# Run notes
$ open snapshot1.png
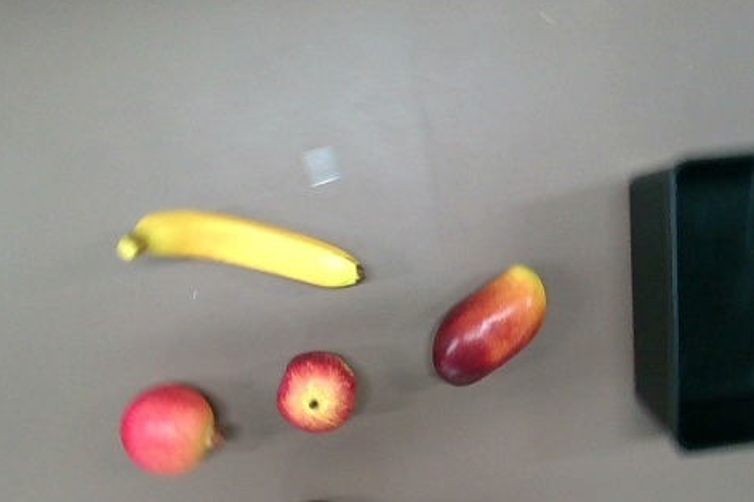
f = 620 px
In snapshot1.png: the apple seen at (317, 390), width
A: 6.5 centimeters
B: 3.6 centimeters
A

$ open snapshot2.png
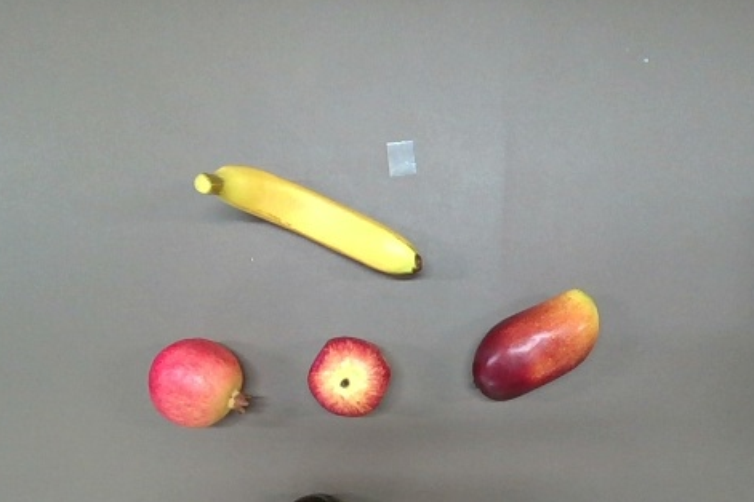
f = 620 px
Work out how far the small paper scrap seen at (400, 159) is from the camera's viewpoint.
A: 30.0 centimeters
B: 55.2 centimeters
B

